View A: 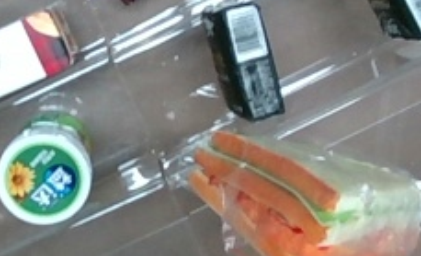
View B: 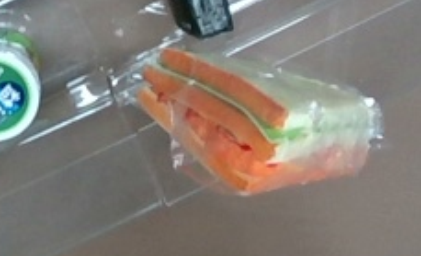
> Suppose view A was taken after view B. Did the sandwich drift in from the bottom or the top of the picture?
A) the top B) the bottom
A
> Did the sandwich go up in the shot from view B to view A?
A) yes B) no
B
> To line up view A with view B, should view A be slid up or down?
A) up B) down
A
